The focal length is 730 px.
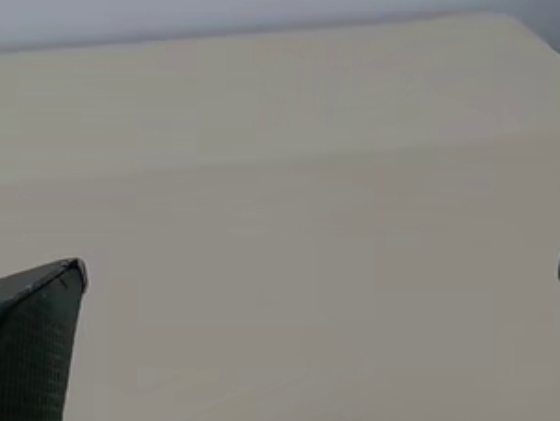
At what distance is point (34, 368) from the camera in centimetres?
8.2

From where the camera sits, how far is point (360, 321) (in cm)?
28.1

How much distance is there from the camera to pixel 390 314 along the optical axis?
0.284 m

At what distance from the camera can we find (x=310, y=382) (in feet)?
0.826

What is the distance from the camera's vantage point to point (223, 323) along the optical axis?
281 mm

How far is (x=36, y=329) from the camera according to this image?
8.3 centimetres
